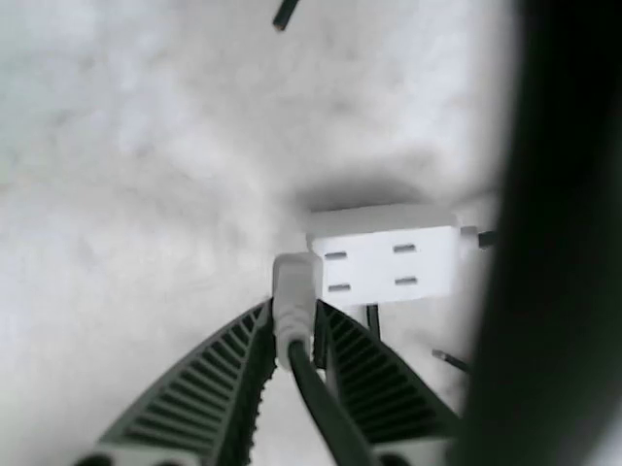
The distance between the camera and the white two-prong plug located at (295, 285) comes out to 11.8 cm.
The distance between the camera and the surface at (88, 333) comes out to 16.7 cm.
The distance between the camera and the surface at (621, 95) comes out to 13.7 cm.
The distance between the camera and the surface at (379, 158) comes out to 14.2 cm.
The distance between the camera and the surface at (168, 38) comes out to 12.3 cm.
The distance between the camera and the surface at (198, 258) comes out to 15.5 cm.
